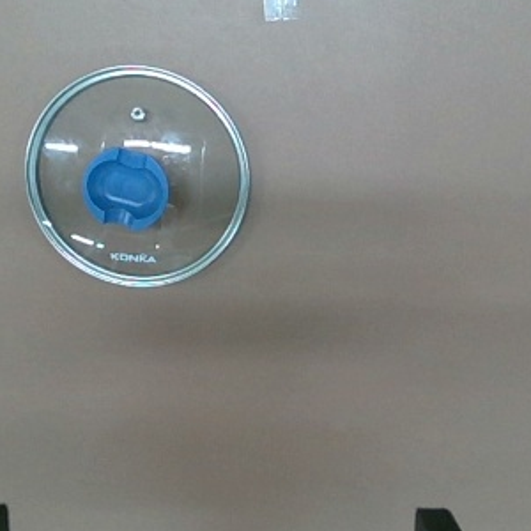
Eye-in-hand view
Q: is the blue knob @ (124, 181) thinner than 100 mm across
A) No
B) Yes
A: B
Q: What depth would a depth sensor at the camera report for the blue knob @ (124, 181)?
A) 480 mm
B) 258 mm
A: A
